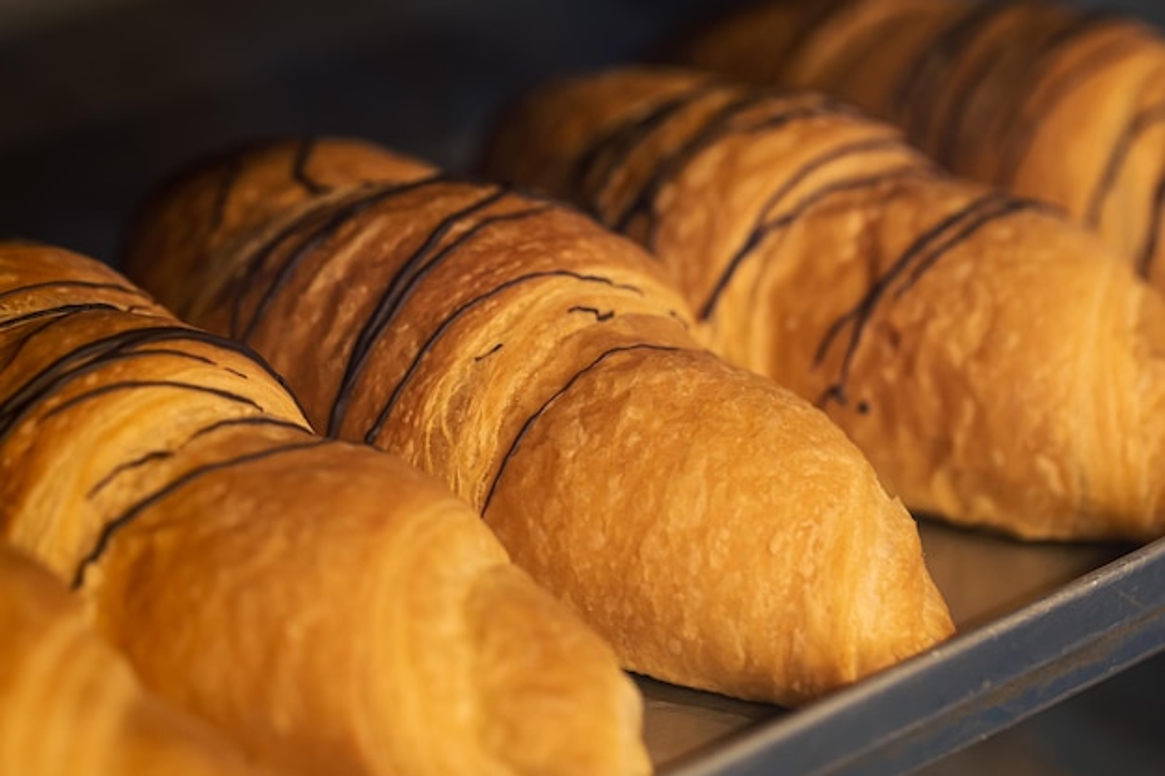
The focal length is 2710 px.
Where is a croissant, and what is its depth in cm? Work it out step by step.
Pixel: (557, 408)
Edge pixels: (188, 173), (920, 648)
Size in the image = sqrt((920 - 188)^2 + (648 - 173)^2) = 873 px
True size ≈ 13.0 cm
Distance from the camera = focal length * true size / size in the image = 2710 * 13.0 / 873 = 40.4 cm
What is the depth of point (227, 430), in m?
0.372
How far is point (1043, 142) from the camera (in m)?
0.498
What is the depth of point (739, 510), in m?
0.385
